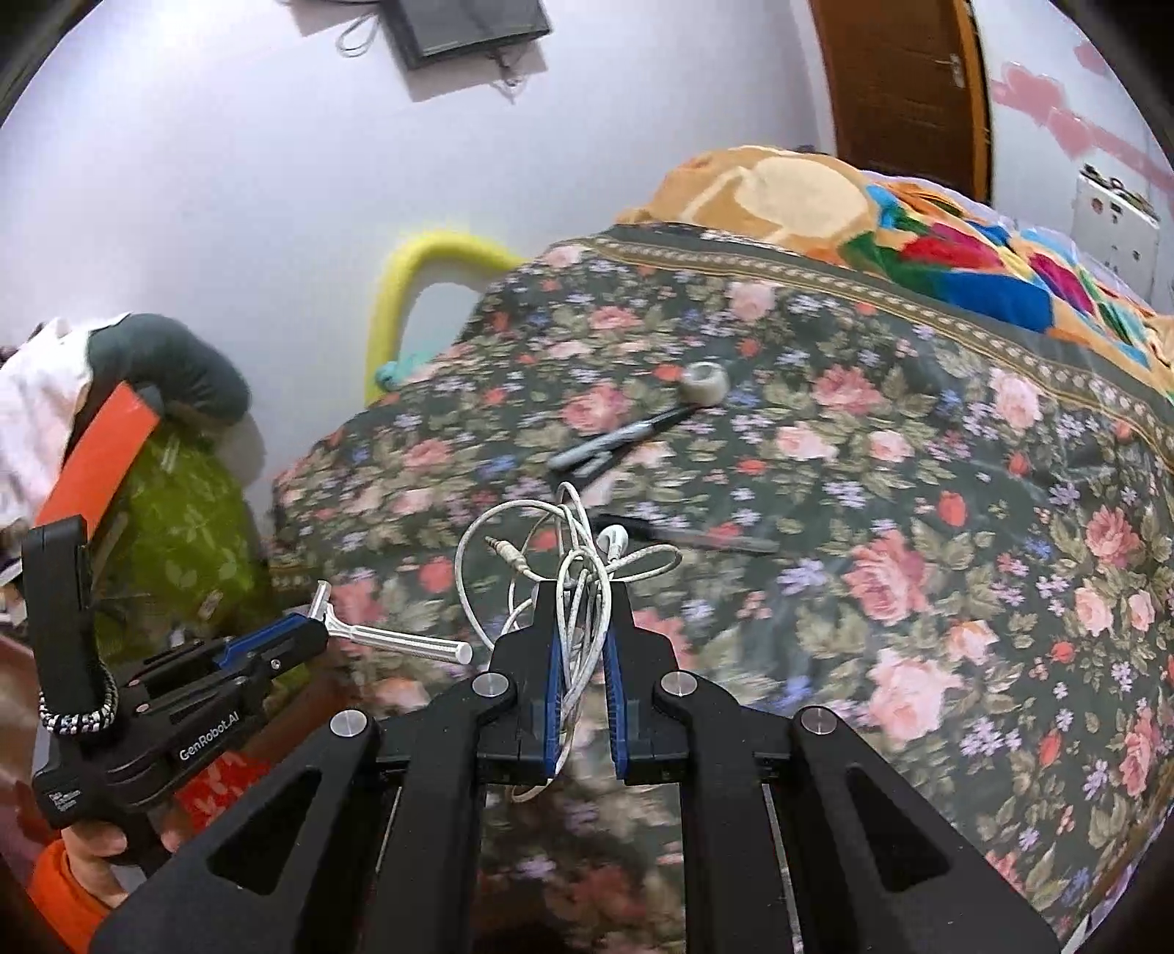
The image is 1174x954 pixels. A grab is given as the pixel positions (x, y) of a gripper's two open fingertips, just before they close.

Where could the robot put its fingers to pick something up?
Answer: [[668, 393], [738, 385]]

